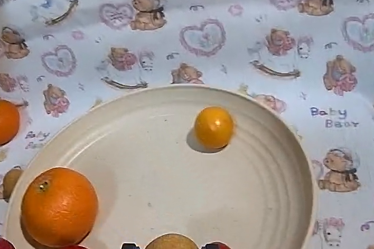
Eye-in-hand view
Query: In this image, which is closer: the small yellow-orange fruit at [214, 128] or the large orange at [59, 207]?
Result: large orange
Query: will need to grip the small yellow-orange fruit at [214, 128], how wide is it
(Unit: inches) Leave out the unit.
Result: 1.1
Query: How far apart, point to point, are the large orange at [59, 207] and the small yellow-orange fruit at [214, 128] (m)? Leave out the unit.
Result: 0.110
